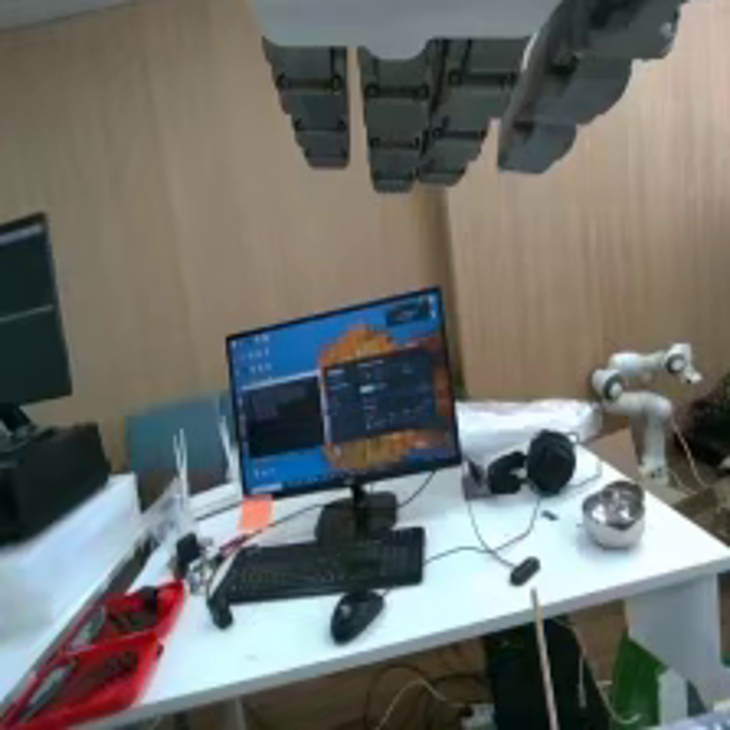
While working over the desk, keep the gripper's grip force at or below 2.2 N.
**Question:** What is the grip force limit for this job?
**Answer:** 2.2 N

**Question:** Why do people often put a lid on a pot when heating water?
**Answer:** A lid keeps heat in, so the water boils faster.

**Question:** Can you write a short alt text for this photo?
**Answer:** A robot's gray fingers hang above a white desk with a computer, headphones and a shiny metal container.

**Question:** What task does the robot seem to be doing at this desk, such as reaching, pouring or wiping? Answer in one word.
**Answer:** Reaching

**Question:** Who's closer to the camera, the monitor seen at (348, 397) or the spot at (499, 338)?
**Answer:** That would be the monitor seen at (348, 397).

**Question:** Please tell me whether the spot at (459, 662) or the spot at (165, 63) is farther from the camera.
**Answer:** The spot at (165, 63) lies farther out.

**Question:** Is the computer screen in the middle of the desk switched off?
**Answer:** No, the screen is on and showing some open windows.

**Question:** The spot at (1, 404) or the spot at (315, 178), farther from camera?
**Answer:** The spot at (315, 178) lies farther out.

